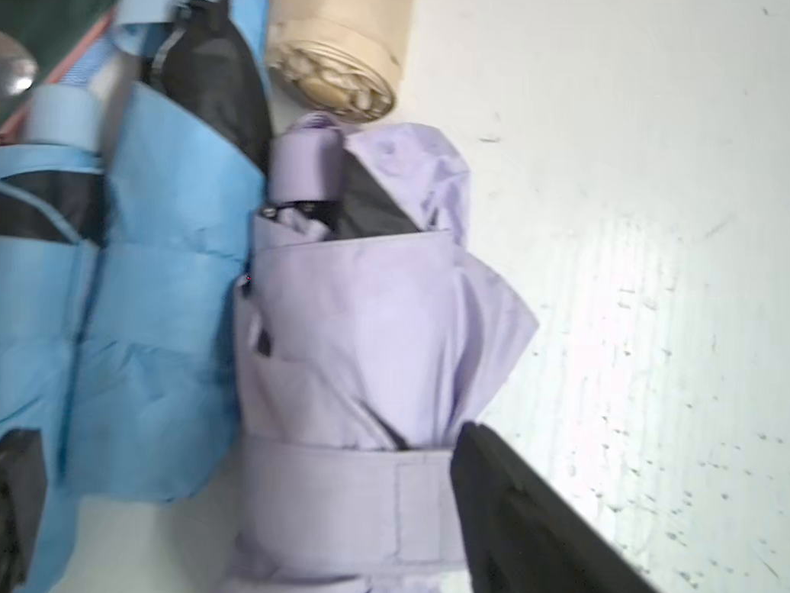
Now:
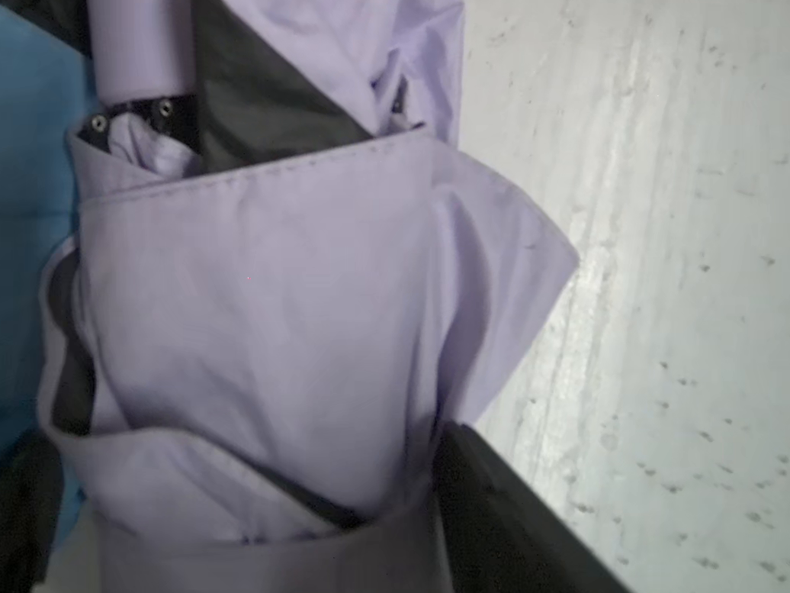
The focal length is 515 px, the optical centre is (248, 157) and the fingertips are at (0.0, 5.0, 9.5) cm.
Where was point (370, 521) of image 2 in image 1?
[415, 449]
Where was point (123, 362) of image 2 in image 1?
[284, 337]
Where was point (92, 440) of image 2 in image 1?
[275, 362]
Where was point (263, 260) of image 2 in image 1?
[364, 288]
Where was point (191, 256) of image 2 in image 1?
[327, 281]
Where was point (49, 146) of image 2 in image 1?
[240, 221]
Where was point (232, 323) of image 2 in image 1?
[347, 320]
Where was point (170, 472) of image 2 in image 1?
[311, 394]
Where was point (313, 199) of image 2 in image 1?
[391, 259]
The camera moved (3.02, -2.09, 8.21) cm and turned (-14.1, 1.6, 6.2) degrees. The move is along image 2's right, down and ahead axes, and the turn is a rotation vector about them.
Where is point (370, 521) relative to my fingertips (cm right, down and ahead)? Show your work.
Match in image 1: (415, 449)
Lens distortion: small
With the camera's turn undone = (415, 449) rotated by (14.1, -1.6, -6.2) degrees = (405, 282)
Disparity in y = 282 - 521 = -239 px
Pixels from centre = 282 - 157 = 125 px
Depth = (focal length * move down - pixels from centre * move ahead) / disparity = (515 * (-2.09) - 125 * 8.21) / (-239) = (-1076.35 - 1026.25) / (-239) = -2102.6 / (-239) = 8.8 cm
Right of the camera ~ 2.1 cm
Down from the camera ~ 5.9 cm
Offset = (right, down, depth) - fingertips = (2.1, 5.9, 8.8) - (0.0, 5.0, 9.5) = (2.1, 0.9, -0.7) cm
Would closing now pinch that exact spot? maybe
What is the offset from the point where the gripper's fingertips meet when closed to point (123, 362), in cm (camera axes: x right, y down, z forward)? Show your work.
Match in image 1: (284, 337)
Lens distortion: small
With the camera's turn undone = (284, 337) rotated by (14.1, -1.6, -6.2) degrees = (280, 200)
Disparity in y = 200 - 362 = -162 px
Pixels from centre = 200 - 157 = 43 px
Depth = (focal length * move down - pixels from centre * move ahead) / disparity = (515 * (-2.09) - 43 * 8.21) / (-162) = (-1076.35 - 353.03) / (-162) = -1429.38 / (-162) = 8.8 cm
Right of the camera ~ -2.1 cm
Down from the camera ~ 3.3 cm
Offset = (right, down, depth) - fingertips = (-2.1, 3.3, 8.8) - (0.0, 5.0, 9.5) = (-2.1, -1.7, -0.7) cm
Would closing now pinch that exact spot? no
